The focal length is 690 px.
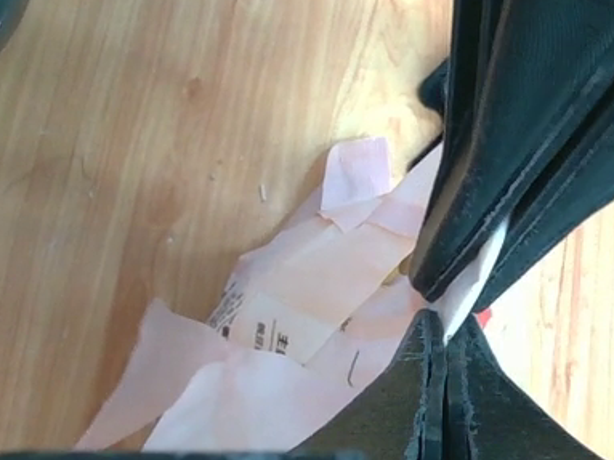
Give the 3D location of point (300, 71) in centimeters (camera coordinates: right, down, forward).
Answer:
(-0.2, -7.1, 31.8)

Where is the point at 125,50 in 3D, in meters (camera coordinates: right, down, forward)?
(-0.070, -0.071, 0.298)

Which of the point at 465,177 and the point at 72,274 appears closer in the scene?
the point at 465,177

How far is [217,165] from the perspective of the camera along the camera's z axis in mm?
300

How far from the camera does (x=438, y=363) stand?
0.362ft

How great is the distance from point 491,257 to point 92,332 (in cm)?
19.3

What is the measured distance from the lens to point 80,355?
0.900 feet

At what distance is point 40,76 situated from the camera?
11.32 inches

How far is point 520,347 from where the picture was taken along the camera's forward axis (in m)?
0.327

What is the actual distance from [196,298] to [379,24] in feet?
0.505

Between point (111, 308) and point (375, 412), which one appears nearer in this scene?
point (375, 412)

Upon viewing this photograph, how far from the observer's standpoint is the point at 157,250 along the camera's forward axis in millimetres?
288

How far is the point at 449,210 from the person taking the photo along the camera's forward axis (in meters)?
0.122

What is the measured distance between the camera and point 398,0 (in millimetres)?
339

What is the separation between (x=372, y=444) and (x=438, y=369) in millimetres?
31

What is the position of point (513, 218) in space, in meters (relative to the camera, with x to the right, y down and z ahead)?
(0.037, -0.002, 0.119)

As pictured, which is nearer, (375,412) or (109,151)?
(375,412)

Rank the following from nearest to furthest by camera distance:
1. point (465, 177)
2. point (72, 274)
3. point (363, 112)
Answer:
point (465, 177), point (72, 274), point (363, 112)

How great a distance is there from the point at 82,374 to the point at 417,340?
0.184m

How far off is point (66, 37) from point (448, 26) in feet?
0.565

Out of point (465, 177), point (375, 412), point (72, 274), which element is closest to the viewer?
point (375, 412)

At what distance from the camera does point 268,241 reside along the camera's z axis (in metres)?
0.300

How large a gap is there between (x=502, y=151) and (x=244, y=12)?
0.757 ft
